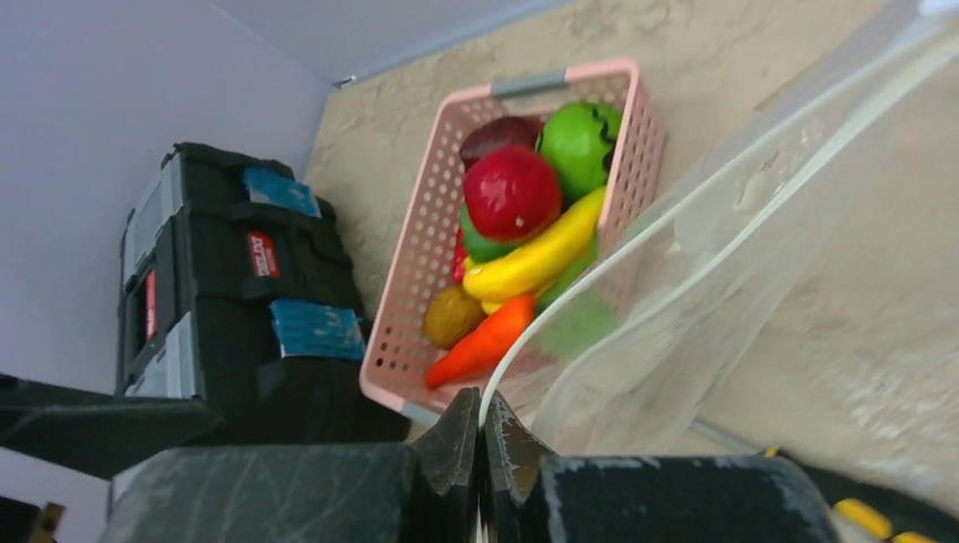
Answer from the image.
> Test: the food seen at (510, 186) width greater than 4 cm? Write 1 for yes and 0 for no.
1
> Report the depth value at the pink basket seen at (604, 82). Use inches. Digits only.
14.7
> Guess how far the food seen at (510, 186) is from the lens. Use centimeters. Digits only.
34.5
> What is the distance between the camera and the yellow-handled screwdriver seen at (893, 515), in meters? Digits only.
0.246
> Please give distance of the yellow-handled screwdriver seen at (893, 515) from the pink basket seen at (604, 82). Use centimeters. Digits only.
32.0
